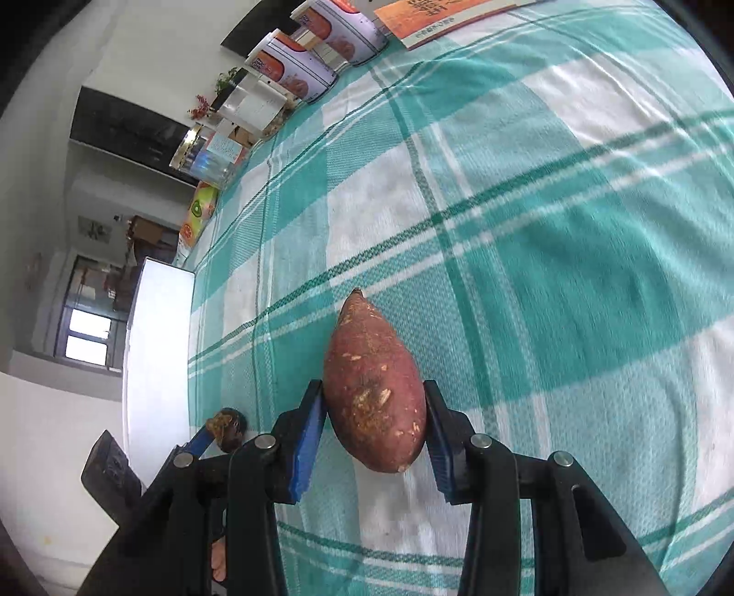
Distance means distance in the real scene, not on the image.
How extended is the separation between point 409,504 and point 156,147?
12.175ft

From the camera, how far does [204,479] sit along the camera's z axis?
65mm

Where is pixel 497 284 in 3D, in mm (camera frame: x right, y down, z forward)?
(49, -12, 103)

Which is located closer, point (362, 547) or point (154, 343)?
point (362, 547)

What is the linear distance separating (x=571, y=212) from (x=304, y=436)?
129 millimetres

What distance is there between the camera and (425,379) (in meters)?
0.115

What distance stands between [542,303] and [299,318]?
139mm

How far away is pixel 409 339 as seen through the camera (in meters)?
0.124

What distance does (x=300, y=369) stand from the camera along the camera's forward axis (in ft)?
0.543

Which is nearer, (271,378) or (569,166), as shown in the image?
(569,166)

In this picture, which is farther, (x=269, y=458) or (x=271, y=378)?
(x=271, y=378)

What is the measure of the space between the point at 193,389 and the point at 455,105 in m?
0.387

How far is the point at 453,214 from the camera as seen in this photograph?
122 millimetres

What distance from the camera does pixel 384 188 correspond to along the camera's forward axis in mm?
155

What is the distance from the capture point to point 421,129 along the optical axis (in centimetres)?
14.7

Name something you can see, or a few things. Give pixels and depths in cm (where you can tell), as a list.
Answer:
- round fruit (225, 428)
- reddish-brown sweet potato (374, 389): 9.0 cm

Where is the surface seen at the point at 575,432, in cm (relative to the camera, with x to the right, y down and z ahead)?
(7.0, 4.0, 7.2)

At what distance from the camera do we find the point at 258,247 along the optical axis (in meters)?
0.243
